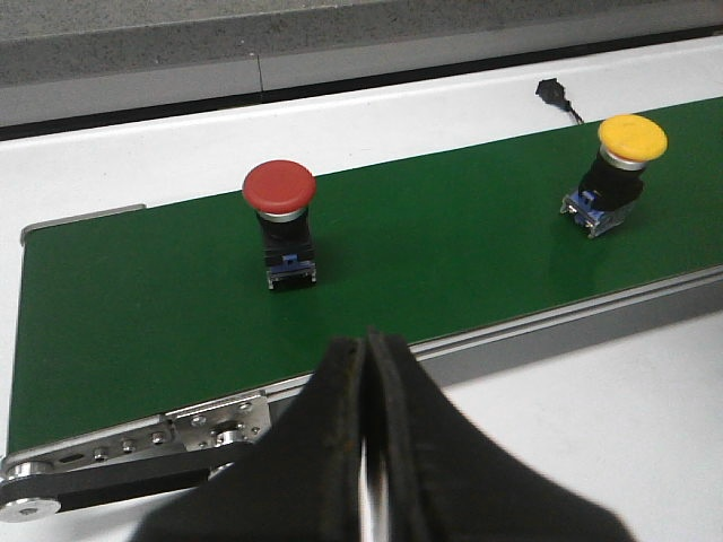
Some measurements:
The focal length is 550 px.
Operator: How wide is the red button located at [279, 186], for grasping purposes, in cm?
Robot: I'd estimate 3.6 centimetres.
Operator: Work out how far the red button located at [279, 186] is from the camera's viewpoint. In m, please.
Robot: It's 0.277 metres away.
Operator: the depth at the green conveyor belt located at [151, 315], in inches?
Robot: About 12.7 inches.
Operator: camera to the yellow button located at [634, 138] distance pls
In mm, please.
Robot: Depth: 312 millimetres.
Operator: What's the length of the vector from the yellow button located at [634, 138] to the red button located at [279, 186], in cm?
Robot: Estimated: 19.9 centimetres.
